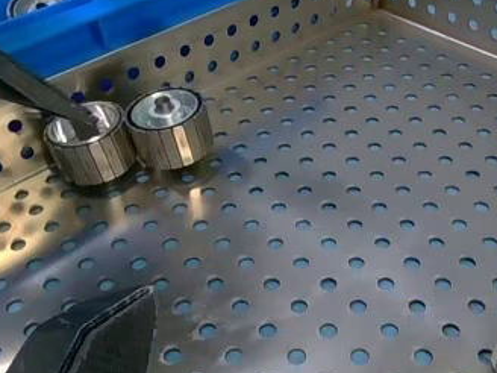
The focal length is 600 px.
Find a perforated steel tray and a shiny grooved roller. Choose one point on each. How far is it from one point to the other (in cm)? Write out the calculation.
Perforated steel tray: at (446, 138), depth ≈ 28.3 cm
Shiny grooved roller: at (88, 161), depth ≈ 26.0 cm
Offset across the image ≈ 16.3 cm
Depth offset = 28.3 − 26.0 = 2.3 cm
Straight-line distance = √(offset across the image² + depth offset²) = √(16.3² + 2.3²) = 16.5 cm
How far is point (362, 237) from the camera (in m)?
0.240
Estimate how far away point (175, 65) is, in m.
0.306
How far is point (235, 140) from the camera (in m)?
0.292
